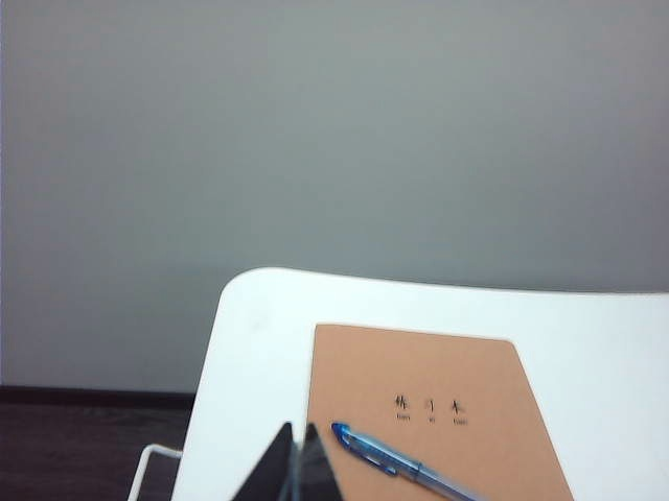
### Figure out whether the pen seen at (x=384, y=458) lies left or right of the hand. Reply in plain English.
To reach the pen seen at (x=384, y=458), the hand has to go right.

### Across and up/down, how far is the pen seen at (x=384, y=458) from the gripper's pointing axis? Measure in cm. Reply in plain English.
To center the pen seen at (x=384, y=458) on the tool axis, the gripper moves 3.5 cm right and 19.3 cm down.

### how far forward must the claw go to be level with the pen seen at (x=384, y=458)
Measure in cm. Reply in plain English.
For the fingertips to be even with the pen seen at (x=384, y=458), the arm must advance 14.5 cm.

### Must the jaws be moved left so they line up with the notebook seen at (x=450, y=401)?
nope

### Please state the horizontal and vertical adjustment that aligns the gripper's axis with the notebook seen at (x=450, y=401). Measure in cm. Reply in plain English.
The in-plane displacement from the gripper axis to the notebook seen at (x=450, y=401) amounts to 9.0 cm right and 20.0 cm down.

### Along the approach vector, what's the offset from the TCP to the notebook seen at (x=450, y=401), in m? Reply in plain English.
The gripper's remaining advance to be level with the notebook seen at (x=450, y=401) is 0.202 m.

